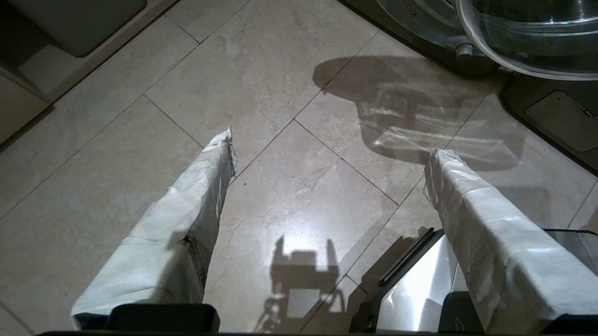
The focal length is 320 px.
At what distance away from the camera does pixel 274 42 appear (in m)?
0.886

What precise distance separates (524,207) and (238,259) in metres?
0.694

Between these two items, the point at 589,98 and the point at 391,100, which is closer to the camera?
the point at 589,98

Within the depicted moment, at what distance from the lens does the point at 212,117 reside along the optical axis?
2.701ft

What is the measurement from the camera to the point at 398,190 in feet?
2.541

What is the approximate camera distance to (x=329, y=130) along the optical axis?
817 millimetres

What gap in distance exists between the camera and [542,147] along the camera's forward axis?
799 millimetres

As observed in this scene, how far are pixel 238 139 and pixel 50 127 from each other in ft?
1.572

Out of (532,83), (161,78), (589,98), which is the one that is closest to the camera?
(589,98)

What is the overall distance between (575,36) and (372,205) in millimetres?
478

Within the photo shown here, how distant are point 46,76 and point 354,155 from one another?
794 mm

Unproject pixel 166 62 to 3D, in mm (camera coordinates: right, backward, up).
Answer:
(-359, -862, 286)

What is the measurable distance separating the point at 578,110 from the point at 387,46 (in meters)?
0.467

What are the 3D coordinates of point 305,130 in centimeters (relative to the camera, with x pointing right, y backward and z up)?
(1.5, -81.7, 9.7)

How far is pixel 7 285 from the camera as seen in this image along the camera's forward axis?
2.370 ft

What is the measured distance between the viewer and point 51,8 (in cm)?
66.5

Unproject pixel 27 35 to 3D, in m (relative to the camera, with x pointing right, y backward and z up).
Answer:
(-0.699, -0.819, 0.341)

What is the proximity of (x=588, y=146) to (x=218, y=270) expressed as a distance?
0.900 metres

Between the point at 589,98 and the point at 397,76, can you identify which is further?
the point at 397,76

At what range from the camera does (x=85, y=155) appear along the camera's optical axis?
79.2cm

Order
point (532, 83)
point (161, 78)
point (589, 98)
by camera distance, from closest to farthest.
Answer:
1. point (589, 98)
2. point (532, 83)
3. point (161, 78)

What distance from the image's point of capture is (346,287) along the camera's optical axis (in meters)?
0.713
